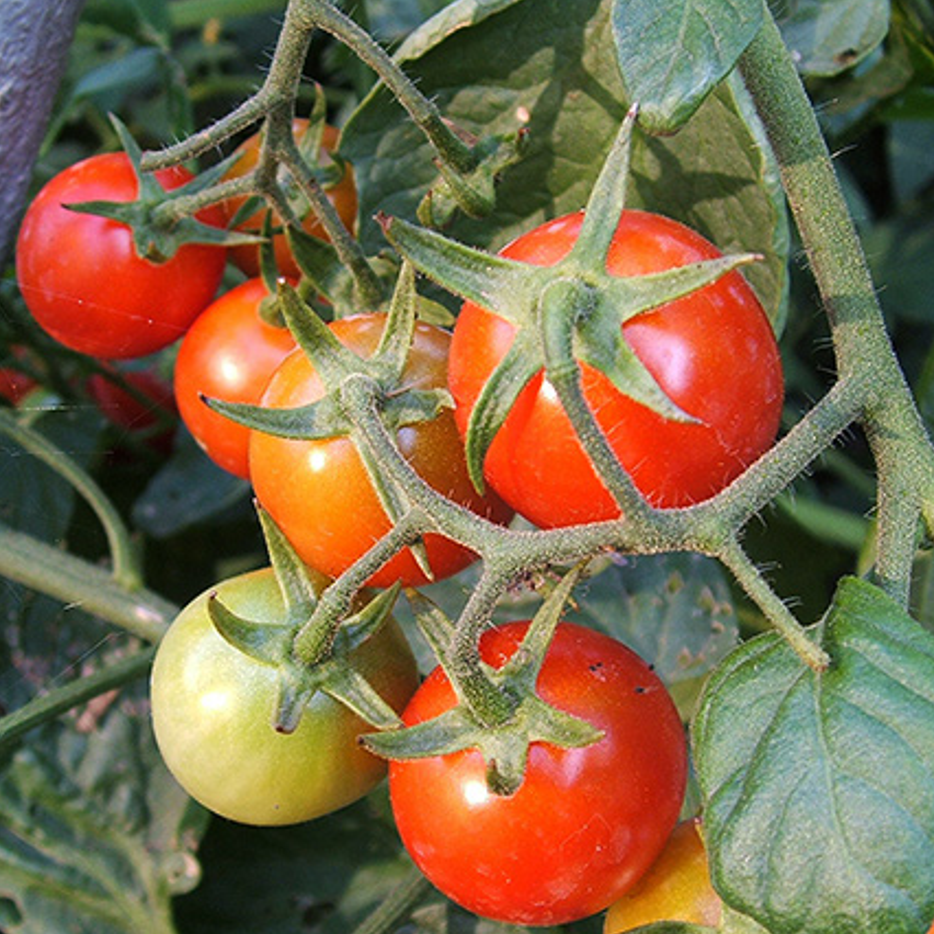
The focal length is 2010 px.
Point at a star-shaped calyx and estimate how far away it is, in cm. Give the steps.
Pixel: (560, 308)
Opposite edges: (472, 413), (748, 255)
Span in the image = sqrt((748 - 472)^2 + (413 - 255)^2) = 318 px
Real span: about 2.8 cm
Depth = focal length * real span / span in the image = 2010 * 2.8 / 318 = 17.7 cm
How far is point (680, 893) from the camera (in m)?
0.20
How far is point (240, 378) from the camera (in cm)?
22.7
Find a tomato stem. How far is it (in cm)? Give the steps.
Pixel: (845, 299)
Opposite edges: (766, 5), (906, 601)
Span in the image = sqrt((906 - 766)^2 + (601 - 5)^2) = 612 px
Real span: about 6.0 cm
Depth = focal length * real span / span in the image = 2010 * 6.0 / 612 = 19.7 cm
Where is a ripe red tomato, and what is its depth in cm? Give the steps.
Pixel: (680, 360)
Opposite edges: (461, 430), (768, 329)
Span in the image = sqrt((768 - 461)^2 + (430 - 329)^2) = 323 px
Real span: about 3.0 cm
Depth = focal length * real span / span in the image = 2010 * 3.0 / 323 = 18.7 cm
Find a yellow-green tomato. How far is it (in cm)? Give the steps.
Pixel: (244, 713)
Opposite edges: (154, 663), (384, 772)
Span in the image = sqrt((384 - 154)^2 + (772 - 663)^2) = 255 px
Real span: about 2.6 cm
Depth = focal length * real span / span in the image = 2010 * 2.6 / 255 = 20.5 cm
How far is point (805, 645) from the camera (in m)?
0.18
